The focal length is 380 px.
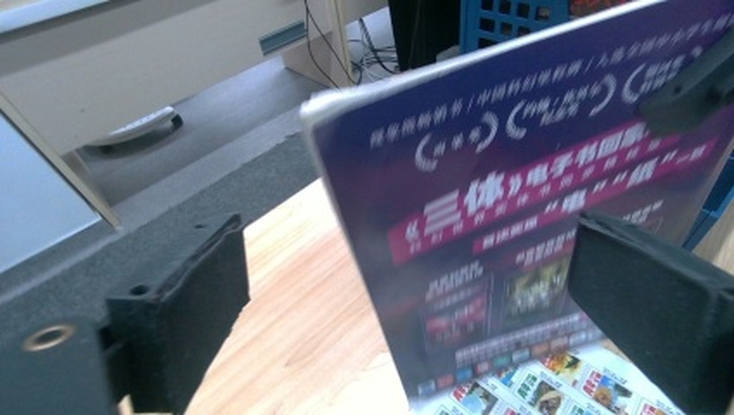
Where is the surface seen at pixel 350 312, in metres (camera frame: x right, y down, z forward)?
(-0.017, 0.103, 0.371)

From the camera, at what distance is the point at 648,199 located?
0.178 meters

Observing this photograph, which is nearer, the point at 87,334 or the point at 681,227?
the point at 87,334

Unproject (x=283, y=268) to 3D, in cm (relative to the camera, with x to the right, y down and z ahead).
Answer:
(-9.4, 6.8, 41.8)

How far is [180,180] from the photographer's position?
152.4cm

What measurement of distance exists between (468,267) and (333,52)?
169.7 centimetres

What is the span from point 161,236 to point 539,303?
1379 millimetres

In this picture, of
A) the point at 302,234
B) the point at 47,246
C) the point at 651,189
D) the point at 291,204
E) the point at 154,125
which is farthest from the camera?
the point at 154,125

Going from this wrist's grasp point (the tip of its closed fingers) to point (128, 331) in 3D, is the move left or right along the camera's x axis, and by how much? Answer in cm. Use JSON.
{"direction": "left", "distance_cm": 4.7}

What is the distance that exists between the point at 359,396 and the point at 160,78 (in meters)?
1.321

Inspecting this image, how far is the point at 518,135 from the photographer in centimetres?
13.5

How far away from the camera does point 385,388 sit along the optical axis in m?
0.318

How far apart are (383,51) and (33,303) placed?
1.837m

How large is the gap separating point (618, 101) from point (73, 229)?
62.79 inches

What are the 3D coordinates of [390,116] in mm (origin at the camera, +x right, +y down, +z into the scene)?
(7, -28, 116)

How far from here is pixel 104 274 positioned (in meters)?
1.231

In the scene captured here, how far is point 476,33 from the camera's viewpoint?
1.197 ft

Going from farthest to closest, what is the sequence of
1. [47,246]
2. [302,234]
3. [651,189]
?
1. [47,246]
2. [302,234]
3. [651,189]

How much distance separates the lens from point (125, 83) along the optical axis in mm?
1202

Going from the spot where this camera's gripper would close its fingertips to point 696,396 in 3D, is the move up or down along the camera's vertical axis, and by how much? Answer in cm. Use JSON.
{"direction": "down", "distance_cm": 2.4}

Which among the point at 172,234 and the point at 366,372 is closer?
the point at 366,372

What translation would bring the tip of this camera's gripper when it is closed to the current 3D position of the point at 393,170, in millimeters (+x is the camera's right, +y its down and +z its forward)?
(-1, -20, 16)

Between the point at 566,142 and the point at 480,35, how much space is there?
26.6 centimetres

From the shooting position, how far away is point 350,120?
11.3 cm

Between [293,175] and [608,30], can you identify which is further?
[293,175]

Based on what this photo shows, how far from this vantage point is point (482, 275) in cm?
18.4

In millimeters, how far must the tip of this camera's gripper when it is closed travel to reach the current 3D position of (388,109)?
37
